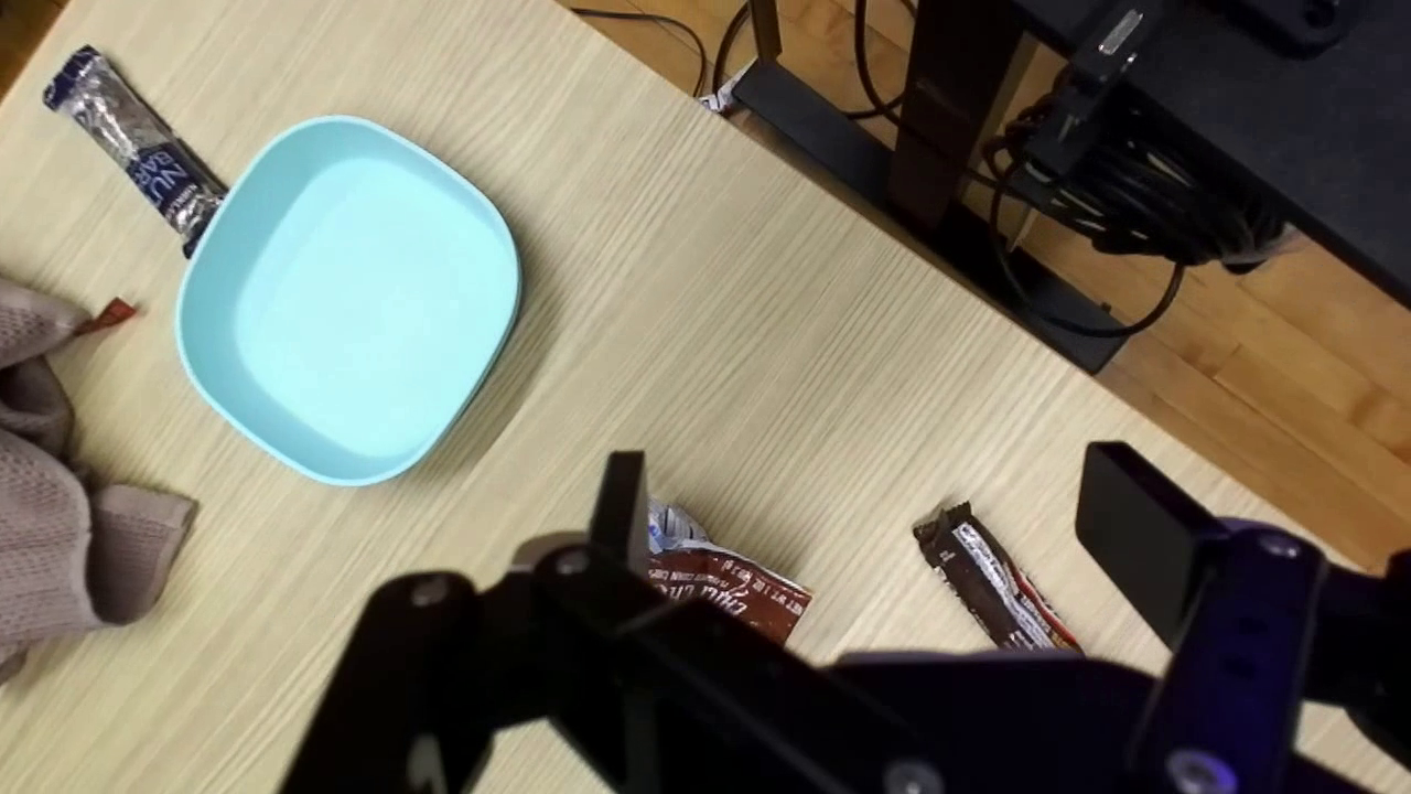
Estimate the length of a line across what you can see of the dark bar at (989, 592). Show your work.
Actual size ~ 3.3 cm
Endpoints: (968, 610), (1019, 570)
Size in the image = sqrt((1019 - 968)**2 + (610 - 570)**2) = 65 px
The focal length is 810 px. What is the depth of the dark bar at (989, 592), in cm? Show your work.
Depth = focal length * actual size / size in the image = 810 * 3.3 / 65 = 41.1 cm
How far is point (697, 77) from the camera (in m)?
1.196
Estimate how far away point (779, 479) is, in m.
0.435
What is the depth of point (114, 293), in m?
0.505
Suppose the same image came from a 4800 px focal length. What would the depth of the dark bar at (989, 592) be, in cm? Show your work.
Depth = focal length * actual size / size in the image = 4800 * 3.3 / 65 = 243.7 cm
